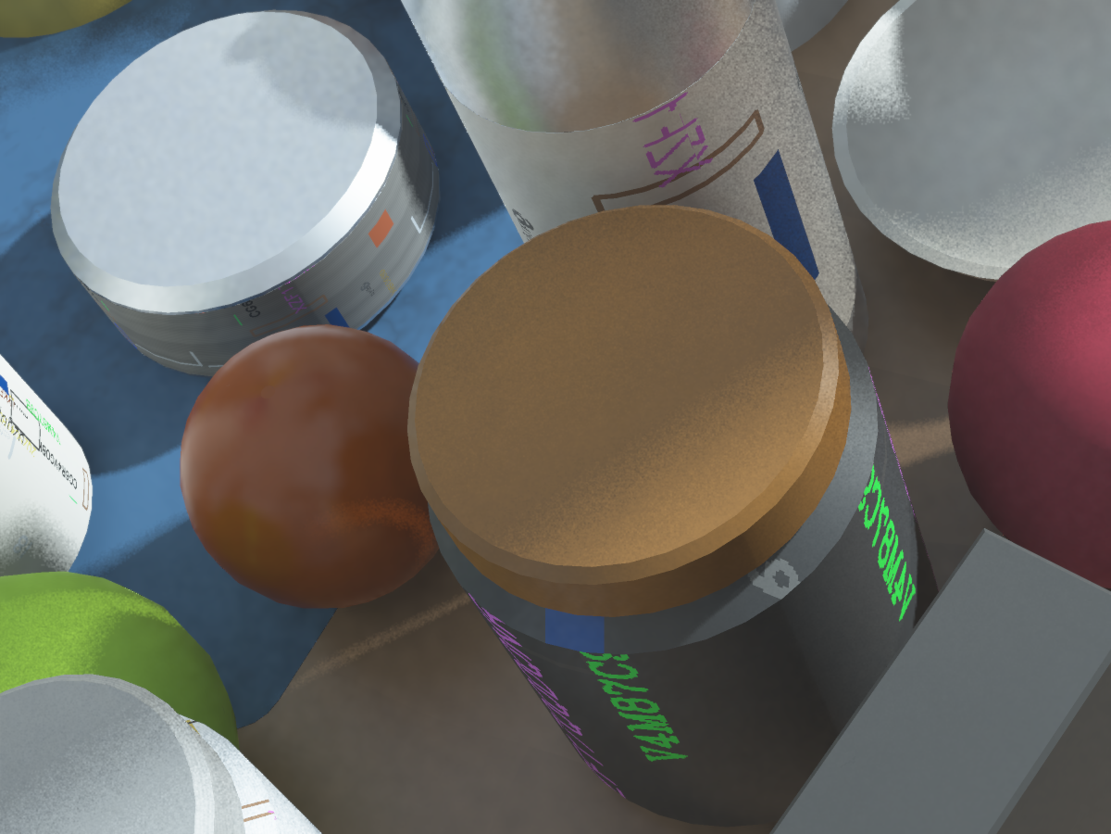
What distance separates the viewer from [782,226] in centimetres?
41.0

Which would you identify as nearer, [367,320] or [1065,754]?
[1065,754]

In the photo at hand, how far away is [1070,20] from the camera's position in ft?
1.576

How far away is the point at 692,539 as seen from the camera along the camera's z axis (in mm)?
334

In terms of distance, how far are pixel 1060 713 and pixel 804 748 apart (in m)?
0.082

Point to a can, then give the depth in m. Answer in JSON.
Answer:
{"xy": [245, 188], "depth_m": 0.488}

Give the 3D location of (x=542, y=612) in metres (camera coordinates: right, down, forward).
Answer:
(-0.002, 0.031, 0.354)

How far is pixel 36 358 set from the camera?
528 mm

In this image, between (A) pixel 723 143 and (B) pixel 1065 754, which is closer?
(B) pixel 1065 754

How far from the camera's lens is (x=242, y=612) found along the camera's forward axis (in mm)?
473

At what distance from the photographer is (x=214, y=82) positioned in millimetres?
509

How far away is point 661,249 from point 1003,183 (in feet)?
0.434

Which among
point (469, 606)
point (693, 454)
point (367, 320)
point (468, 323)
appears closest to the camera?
point (693, 454)

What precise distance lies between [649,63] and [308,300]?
0.144m

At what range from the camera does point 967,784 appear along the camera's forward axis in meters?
0.310

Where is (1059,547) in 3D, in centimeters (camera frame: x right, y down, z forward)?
(8.7, 2.2, 38.5)

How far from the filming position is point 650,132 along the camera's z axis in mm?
373

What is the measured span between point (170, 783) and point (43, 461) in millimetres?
172
